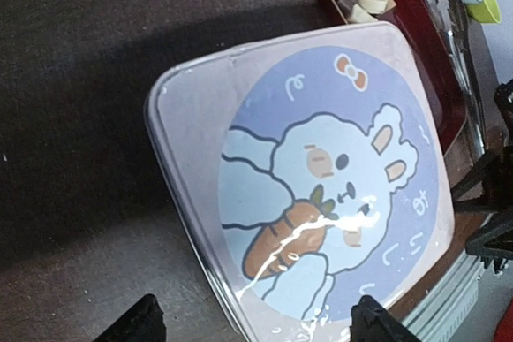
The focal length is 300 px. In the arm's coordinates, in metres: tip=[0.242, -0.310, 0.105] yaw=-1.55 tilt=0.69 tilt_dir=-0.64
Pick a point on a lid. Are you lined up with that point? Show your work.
Lid: pixel (295, 141)
Going straight down, the gripper lands at: (219, 281)
Error right in the picture: about 0.035 m
Error up in the picture: about 0.065 m
Picture right, in the arm's axes = (cos(yaw), sin(yaw)) = (cos(-1.55), sin(-1.55)) = (0.021, -1.000)
Picture up, in the arm's axes = (-sin(yaw), cos(yaw)) = (1.000, 0.021)
Move = error right * picture right + error up * picture up = 0.035 * (0.021, -1.000) + 0.065 * (1.000, 0.021) = (0.066, -0.034) m
New position = tip + move = (0.242, -0.310) + (0.066, -0.034) = (0.308, -0.344) m
Length of the move = sqrt(0.066^2 + (-0.034)^2) = 0.074 m
Lined up (within 0.02 m)? 0.074 >= 0.02, so no
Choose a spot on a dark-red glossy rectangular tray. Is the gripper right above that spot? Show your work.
Dark-red glossy rectangular tray: pixel (411, 17)
Going straight down, the gripper lands at: (219, 281)
Error right in the picture: about 0.245 m
Error up in the picture: about 0.242 m
Picture right, in the arm's axes = (cos(yaw), sin(yaw)) = (cos(-1.55), sin(-1.55)) = (0.021, -1.000)
Picture up, in the arm's axes = (-sin(yaw), cos(yaw)) = (1.000, 0.021)
Move = error right * picture right + error up * picture up = 0.245 * (0.021, -1.000) + 0.242 * (1.000, 0.021) = (0.247, -0.240) m
New position = tip + move = (0.242, -0.310) + (0.247, -0.240) = (0.489, -0.550) m
Length of the move = sqrt(0.247^2 + (-0.240)^2) = 0.344 m
Lined up (within 0.02 m)? 0.344 >= 0.02, so no
